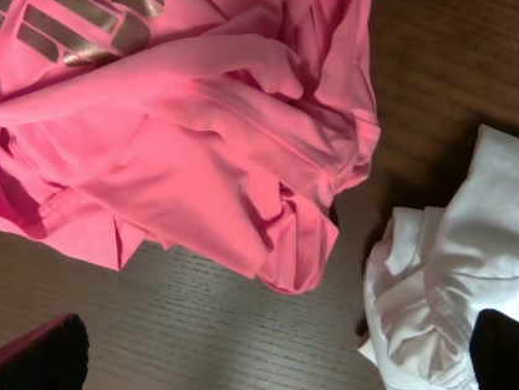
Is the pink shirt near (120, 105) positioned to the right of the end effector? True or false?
false
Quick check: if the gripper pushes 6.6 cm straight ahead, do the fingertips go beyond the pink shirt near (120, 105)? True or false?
false
